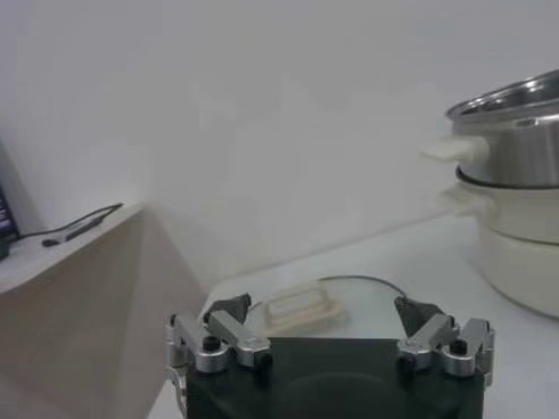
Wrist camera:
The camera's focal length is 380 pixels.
Q: Which one is closer up, the point at (63, 297) or the point at (443, 22)?
A: The point at (443, 22).
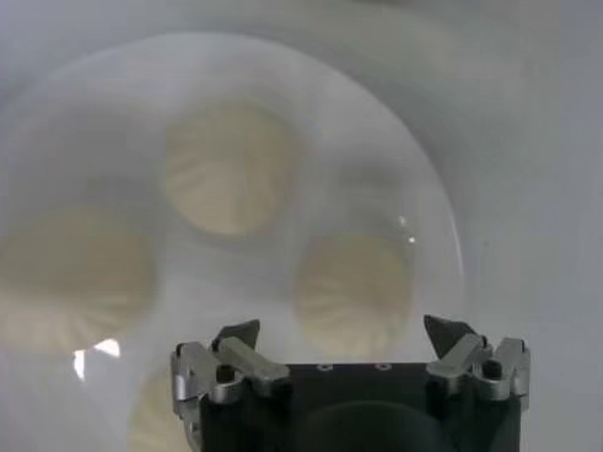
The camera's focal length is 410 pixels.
Q: Which one is closer up, the point at (525, 26) or the point at (328, 132)?
A: The point at (328, 132).
